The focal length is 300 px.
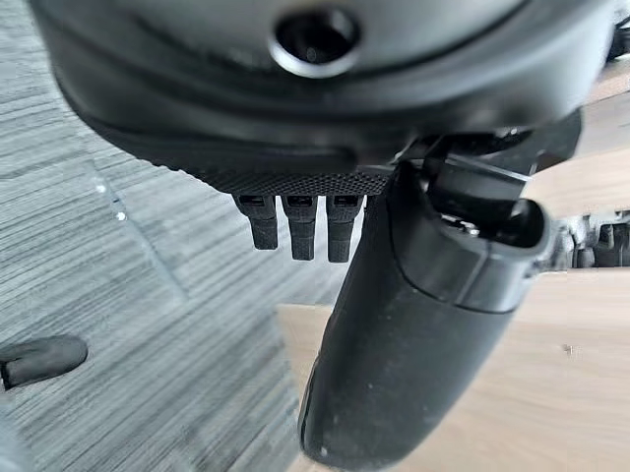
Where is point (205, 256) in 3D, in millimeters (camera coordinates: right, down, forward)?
(-287, 22, 681)

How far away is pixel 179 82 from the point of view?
0.05 m

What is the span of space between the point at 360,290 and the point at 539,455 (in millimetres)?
520

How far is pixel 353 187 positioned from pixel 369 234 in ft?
0.10

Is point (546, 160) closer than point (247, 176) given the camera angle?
Yes

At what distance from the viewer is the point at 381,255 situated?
2.49 inches

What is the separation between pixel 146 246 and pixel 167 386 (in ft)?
0.95

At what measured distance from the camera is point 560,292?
13.77 inches

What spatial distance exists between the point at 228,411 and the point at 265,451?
0.501ft

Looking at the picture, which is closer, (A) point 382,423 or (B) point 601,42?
(B) point 601,42

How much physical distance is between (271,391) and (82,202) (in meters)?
0.58

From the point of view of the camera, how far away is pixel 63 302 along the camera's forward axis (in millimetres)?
513

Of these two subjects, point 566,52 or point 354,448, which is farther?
point 354,448

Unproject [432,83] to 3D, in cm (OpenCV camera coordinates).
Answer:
(1.5, -2.5, 4.5)

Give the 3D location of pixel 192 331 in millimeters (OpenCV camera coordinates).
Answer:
(-299, 185, 643)

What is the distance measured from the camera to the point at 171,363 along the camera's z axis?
2.002 ft

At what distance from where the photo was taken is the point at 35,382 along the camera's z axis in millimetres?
470

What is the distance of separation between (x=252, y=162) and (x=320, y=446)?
0.278 ft

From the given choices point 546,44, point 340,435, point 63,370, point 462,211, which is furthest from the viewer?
point 63,370

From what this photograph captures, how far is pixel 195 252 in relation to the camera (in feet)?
2.19

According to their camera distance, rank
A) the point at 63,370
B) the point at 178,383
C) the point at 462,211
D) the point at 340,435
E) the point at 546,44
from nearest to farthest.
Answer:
the point at 546,44, the point at 462,211, the point at 340,435, the point at 63,370, the point at 178,383

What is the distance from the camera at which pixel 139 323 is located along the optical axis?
0.58m

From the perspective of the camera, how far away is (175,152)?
6.1cm
